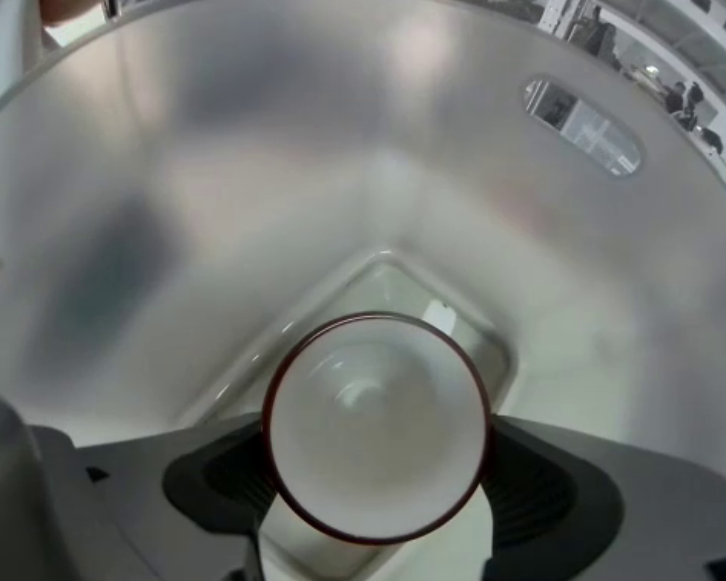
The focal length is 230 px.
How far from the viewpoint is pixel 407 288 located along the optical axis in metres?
0.265

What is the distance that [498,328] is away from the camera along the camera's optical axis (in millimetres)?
238

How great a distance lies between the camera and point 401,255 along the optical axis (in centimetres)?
27.4

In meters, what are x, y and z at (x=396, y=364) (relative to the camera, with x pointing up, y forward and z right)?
(-0.034, 0.101, 0.015)

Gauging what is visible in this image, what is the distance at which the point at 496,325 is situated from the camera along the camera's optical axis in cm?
23.8

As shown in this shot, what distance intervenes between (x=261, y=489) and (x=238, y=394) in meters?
0.182

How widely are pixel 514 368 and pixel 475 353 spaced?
0.053 metres

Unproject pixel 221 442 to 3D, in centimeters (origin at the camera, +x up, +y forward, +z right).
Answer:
(-5.6, 7.1, -5.4)

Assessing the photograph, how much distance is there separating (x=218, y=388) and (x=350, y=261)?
20.9 cm

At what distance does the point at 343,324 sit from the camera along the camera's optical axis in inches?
3.93

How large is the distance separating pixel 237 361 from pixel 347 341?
0.643 feet

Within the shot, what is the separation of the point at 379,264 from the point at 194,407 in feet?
0.880

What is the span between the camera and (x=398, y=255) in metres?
0.275

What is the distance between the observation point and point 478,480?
6.7 centimetres

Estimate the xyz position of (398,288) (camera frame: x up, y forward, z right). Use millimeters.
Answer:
(2, 264, 41)

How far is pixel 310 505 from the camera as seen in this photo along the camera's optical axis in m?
0.069

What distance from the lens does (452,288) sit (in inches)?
10.04
